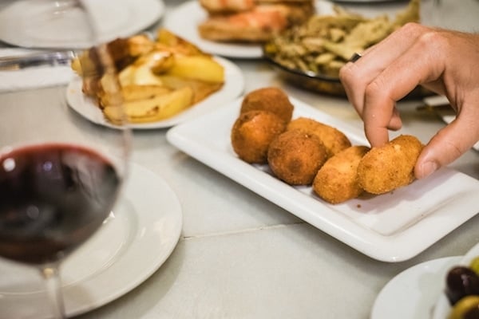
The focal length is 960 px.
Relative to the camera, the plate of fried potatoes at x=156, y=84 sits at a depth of 92.2cm.
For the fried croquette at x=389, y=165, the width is 3.6cm.
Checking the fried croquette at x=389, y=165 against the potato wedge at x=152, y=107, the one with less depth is the fried croquette.
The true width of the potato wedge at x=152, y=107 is 2.0cm.
